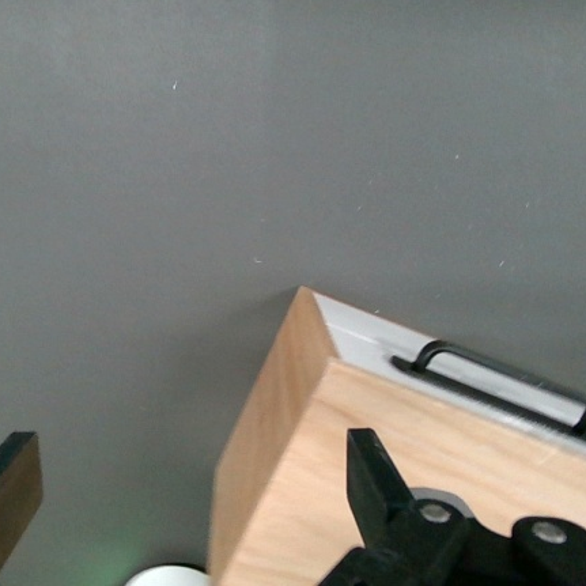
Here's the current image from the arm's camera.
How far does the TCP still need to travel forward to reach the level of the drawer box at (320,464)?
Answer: Around 233 millimetres forward.
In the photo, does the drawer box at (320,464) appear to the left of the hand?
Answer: nope
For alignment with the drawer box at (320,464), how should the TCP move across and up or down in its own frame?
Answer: It's 81 millimetres right and 112 millimetres down.
